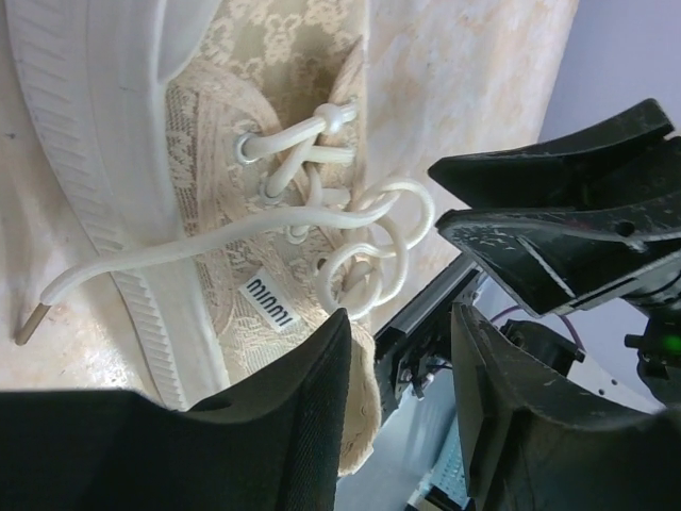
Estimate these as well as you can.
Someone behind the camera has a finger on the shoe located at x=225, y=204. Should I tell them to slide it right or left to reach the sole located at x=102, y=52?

Left.

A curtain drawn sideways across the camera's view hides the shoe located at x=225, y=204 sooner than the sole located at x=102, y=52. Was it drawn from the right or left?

Right.

